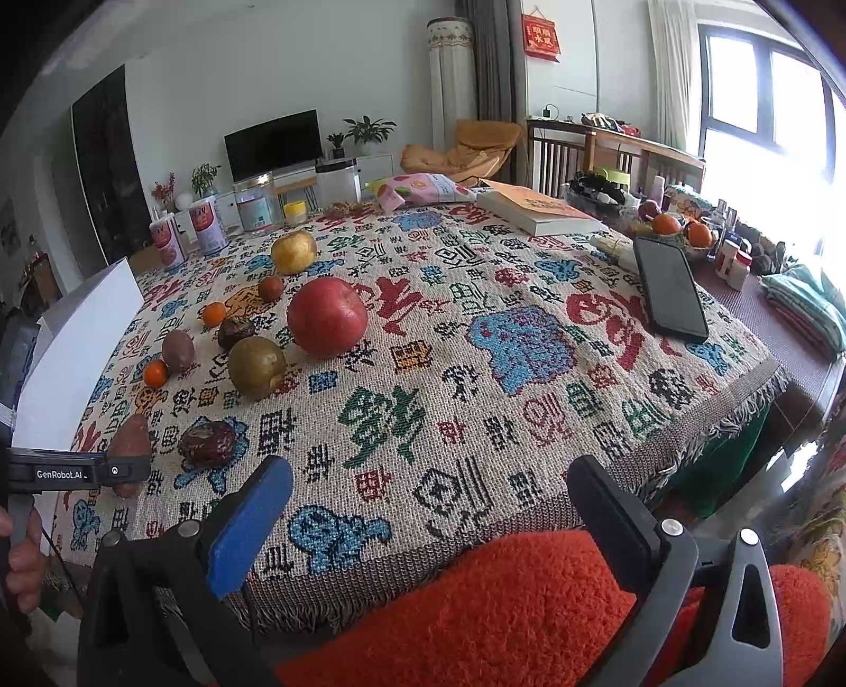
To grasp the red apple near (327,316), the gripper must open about 0.064 m.
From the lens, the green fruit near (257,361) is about 0.220 m away.
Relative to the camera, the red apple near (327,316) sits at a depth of 0.237 m.
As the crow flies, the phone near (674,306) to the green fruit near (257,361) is 0.405 m.
